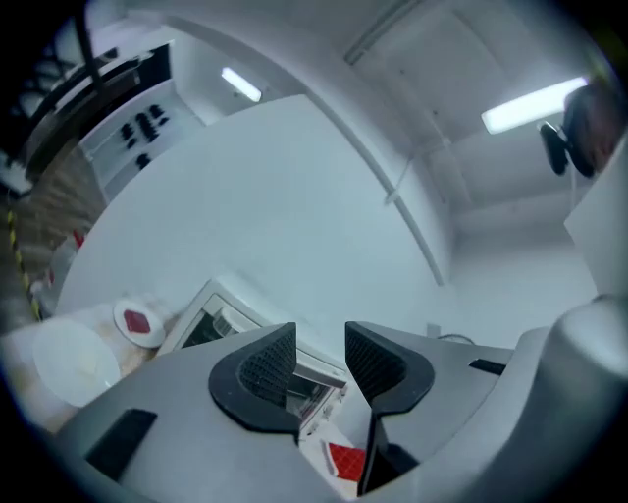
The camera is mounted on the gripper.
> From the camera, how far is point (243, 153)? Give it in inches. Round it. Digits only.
22
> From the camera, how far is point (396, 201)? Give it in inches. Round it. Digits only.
41
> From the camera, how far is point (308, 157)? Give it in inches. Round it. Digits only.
28
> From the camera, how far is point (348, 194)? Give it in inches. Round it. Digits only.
32
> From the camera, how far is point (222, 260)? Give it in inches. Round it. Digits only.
20
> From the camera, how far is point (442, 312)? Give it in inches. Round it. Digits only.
48
